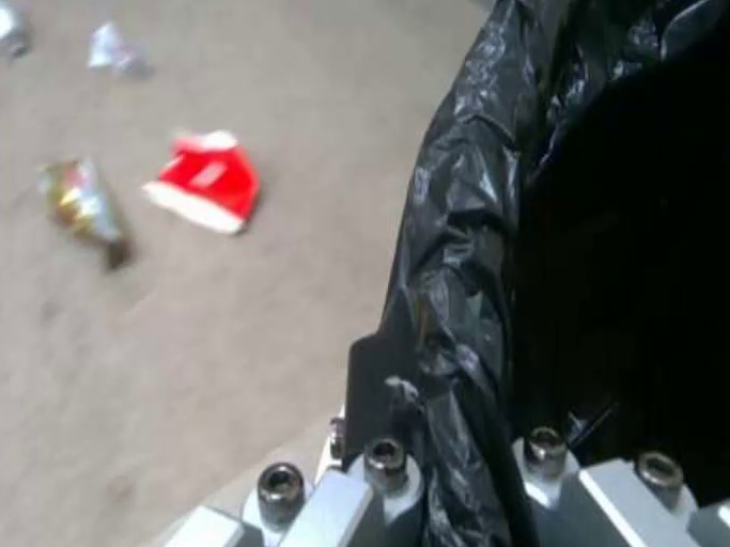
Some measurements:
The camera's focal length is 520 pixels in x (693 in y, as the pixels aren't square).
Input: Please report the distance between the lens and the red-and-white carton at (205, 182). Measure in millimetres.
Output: roughly 678mm
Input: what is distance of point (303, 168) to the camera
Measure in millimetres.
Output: roughly 706mm
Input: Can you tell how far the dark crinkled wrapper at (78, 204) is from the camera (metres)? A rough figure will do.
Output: roughly 0.70m
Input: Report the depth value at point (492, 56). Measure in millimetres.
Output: roughly 137mm
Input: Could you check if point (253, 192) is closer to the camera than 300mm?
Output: no
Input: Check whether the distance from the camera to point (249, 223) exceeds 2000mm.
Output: no
